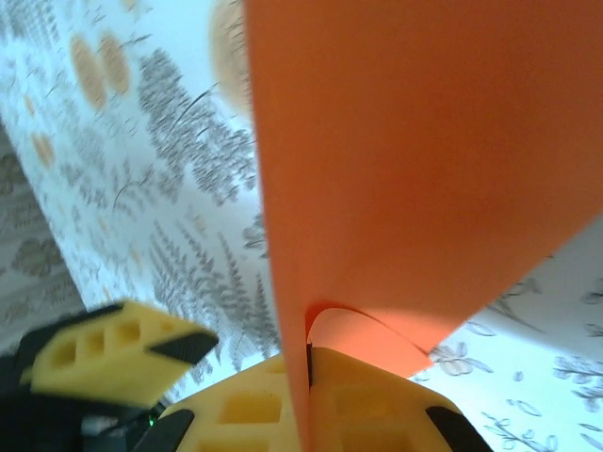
How much further along its pointing direction must the tool tip go to reach the level of the paper plane at (415, 159) (centimeters)?
Answer: 1.6
Side offset from my fingertips to the paper plane at (415, 159) (centimeters)?
Answer: 2.5 right
